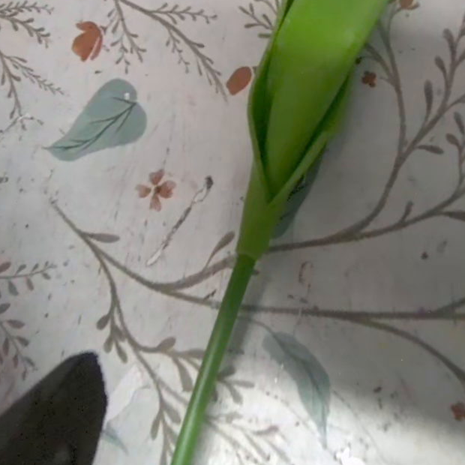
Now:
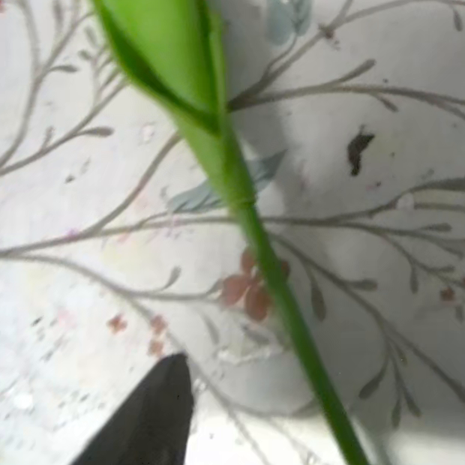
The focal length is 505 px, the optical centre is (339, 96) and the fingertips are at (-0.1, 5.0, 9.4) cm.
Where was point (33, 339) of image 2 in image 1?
[372, 406]
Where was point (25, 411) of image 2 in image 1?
out of view
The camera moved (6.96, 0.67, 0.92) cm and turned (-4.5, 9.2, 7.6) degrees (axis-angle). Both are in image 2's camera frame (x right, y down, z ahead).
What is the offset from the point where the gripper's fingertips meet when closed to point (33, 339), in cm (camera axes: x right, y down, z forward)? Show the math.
In image 1: (372, 406)
Lens distortion: small
With the camera's turn undone = (372, 406) rotated by (4.5, -9.2, -7.6) degrees = (328, 351)
Parallax in x = 328 − 33 = 295 px
Pixels from centre = 328 − 339 = -11 px
Depth = (focal length × move right − pixels from centre × move ahead) ÷ parallax = (505 × 6.96 − (-11) × 0.92) ÷ 295 = (3514.8 − (-10.12)) ÷ 295 = 3524.92 ÷ 295 = 11.9 cm
Right of the camera ≈ -7.2 cm
Down from the camera ≈ 5.4 cm
From the fingertips = (right, down, depth) − fingertips = (-7.2, 5.4, 11.9) − (-0.1, 5.0, 9.4) = (-7.1, 0.4, 2.5) cm
Is that point where the fingertips would close? no
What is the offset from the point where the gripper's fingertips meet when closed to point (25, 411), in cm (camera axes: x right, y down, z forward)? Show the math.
In image 1: out of view, so can't triangulate
Estimated depth ≈ 12.0 cm
Right of the camera ≈ -7.4 cm
Down from the camera ≈ 7.0 cm
From the fingertips = (right, down, depth) − fingertips = (-7.4, 7.0, 12.0) − (-0.1, 5.0, 9.4) = (-7.3, 2.0, 2.6) cm
Is that point where the fingertips would close? no
